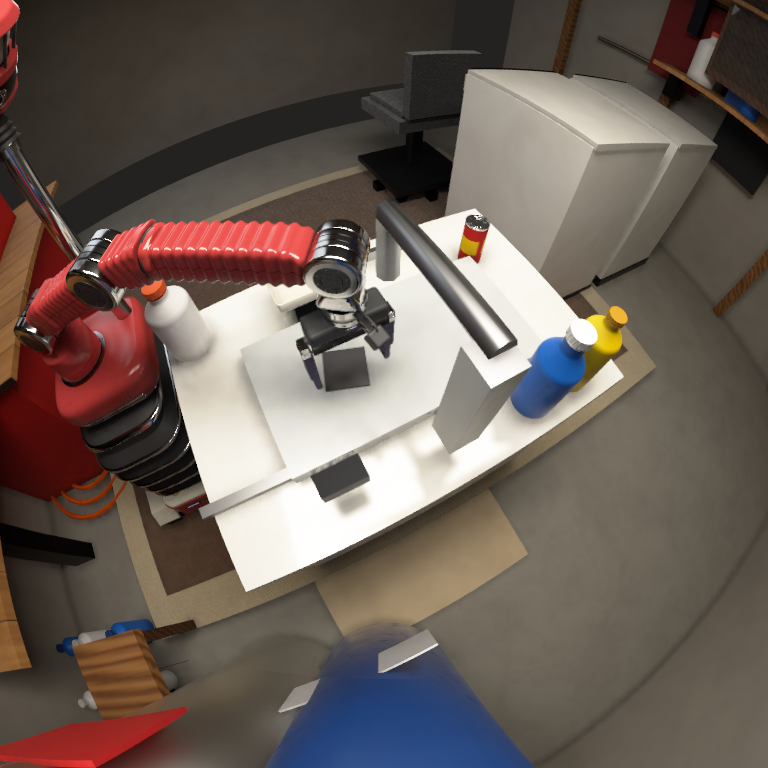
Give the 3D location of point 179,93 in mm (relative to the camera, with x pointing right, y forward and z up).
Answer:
(-1966, 2466, 2793)

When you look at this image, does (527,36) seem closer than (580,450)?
No

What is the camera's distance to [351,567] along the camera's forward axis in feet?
4.376

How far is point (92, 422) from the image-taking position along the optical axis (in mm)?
803

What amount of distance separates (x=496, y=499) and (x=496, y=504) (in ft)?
0.101

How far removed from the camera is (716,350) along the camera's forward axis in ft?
6.063

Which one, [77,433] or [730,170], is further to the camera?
[730,170]

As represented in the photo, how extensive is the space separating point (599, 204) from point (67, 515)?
282.4 cm

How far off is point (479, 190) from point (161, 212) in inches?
91.89

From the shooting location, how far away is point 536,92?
3.592 feet

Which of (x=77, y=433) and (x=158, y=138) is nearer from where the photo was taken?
(x=77, y=433)

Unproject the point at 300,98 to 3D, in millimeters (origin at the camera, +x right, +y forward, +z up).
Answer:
(-901, 3172, 3082)

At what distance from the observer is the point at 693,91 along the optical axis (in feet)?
4.178

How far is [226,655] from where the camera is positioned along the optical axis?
3.785ft

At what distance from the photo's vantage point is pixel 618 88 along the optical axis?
1.350 m

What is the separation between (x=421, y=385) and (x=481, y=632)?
1139 millimetres

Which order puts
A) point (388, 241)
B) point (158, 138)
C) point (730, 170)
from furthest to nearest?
point (158, 138) → point (730, 170) → point (388, 241)

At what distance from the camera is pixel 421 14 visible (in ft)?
8.886

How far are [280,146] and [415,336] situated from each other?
2893mm

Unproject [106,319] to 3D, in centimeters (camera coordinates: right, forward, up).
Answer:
(-78.8, 85.5, 18.3)

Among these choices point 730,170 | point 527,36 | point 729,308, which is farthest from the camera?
point 527,36

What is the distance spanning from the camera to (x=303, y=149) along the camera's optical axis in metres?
2.663

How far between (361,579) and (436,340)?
1017mm
